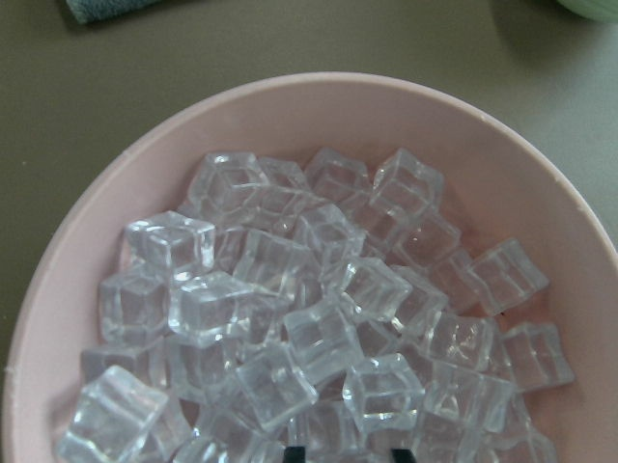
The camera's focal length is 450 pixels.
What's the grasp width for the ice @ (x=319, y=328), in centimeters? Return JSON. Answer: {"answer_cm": 2.6}
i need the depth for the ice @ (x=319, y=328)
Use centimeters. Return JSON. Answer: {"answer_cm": 17.7}
